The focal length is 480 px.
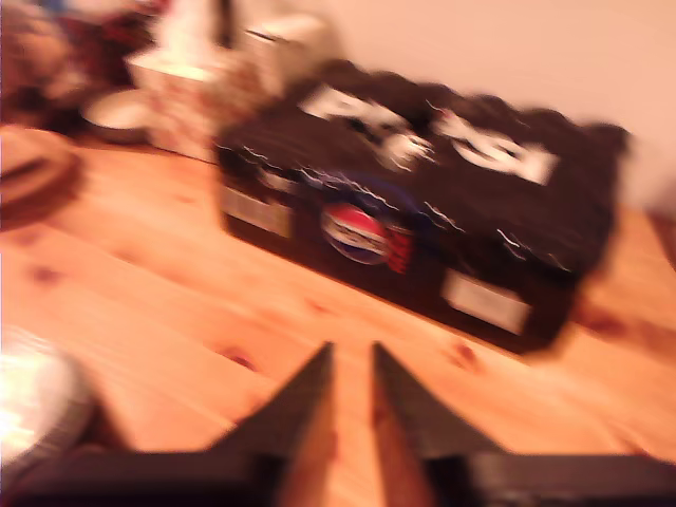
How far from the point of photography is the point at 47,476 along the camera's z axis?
0.054m

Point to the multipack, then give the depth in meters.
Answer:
[423,211], 0.402 meters

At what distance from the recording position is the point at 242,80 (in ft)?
2.071

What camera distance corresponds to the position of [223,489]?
52 millimetres

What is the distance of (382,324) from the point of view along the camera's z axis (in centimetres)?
46.2

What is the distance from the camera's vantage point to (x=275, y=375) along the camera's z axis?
0.421 metres

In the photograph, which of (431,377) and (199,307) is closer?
(431,377)

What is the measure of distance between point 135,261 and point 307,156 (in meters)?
0.226

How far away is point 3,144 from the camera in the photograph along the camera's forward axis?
23.72 inches

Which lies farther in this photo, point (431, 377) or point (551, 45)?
point (551, 45)

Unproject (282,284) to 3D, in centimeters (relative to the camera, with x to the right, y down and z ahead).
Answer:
(-6.6, 3.0, 49.9)

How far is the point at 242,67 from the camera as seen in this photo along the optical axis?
0.622 m

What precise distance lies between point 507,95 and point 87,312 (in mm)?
525

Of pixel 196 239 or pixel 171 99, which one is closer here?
pixel 196 239

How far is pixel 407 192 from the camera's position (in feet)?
1.377

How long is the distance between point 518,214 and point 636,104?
0.247 meters

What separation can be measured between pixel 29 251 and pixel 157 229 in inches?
5.41

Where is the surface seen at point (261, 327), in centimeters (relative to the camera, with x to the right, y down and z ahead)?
(-8.0, 6.9, 45.9)
